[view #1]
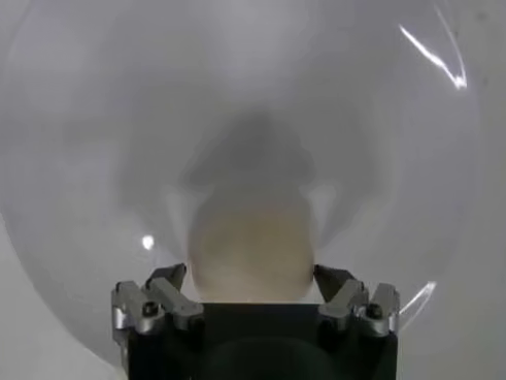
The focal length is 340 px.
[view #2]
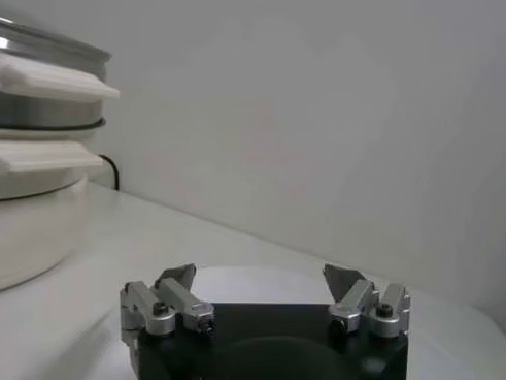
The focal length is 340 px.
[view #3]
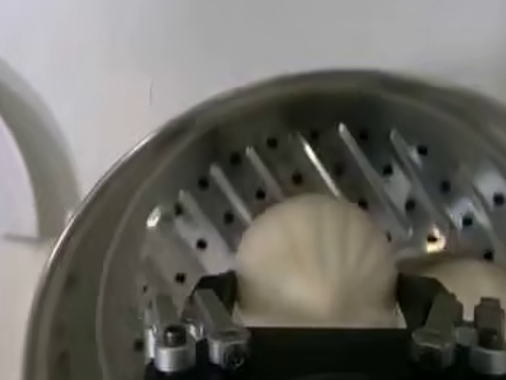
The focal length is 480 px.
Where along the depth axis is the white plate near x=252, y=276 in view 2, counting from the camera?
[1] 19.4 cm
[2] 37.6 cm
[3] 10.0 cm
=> [2]
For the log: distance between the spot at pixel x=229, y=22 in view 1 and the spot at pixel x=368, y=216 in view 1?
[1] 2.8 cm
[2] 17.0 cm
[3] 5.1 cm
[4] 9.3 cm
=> [2]
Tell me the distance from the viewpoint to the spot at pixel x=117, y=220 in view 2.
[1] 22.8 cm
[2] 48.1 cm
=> [2]
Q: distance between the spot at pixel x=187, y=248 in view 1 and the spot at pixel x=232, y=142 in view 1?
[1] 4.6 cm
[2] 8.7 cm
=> [2]
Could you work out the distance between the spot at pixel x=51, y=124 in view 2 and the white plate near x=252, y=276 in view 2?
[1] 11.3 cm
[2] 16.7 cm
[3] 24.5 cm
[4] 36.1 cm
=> [3]
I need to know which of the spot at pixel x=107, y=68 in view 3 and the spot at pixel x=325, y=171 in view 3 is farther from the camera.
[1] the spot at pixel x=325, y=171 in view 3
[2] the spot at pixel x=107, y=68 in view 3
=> [2]
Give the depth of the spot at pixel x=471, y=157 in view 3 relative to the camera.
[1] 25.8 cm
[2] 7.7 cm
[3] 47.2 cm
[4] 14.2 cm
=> [1]
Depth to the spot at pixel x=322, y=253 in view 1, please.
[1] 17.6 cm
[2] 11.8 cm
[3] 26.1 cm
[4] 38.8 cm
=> [3]
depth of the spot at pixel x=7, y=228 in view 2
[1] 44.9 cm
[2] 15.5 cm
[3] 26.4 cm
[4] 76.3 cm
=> [3]
